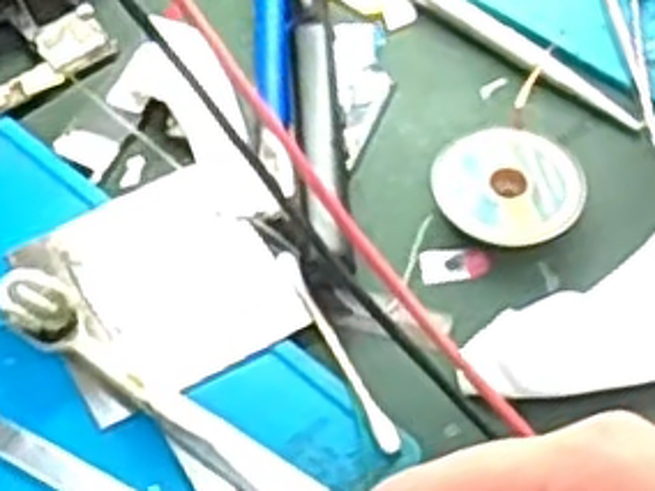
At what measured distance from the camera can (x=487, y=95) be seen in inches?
17.41

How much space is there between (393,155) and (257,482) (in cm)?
12.4

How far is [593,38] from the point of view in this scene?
17.80 inches

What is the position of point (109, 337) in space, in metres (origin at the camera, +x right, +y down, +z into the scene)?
(-0.061, 0.026, 0.378)

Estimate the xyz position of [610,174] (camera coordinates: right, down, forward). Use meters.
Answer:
(0.088, -0.022, 0.413)

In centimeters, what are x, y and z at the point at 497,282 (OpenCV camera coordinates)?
(5.1, 1.1, 40.2)

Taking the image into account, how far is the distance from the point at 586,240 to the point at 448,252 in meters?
0.042

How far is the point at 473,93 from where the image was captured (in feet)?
1.455

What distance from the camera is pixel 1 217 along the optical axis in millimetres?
408

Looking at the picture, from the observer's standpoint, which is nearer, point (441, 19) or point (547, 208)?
point (547, 208)

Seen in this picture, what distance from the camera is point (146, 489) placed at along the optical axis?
0.358 m

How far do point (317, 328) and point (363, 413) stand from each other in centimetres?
3.0

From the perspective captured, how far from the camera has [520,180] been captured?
1.344 feet

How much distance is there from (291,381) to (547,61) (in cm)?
14.4

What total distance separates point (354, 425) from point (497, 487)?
0.108 meters

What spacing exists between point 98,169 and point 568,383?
15.8 cm

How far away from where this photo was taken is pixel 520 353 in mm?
383

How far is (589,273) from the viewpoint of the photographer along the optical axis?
0.401 m

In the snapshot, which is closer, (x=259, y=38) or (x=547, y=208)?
(x=547, y=208)

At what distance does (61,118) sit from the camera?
0.428m
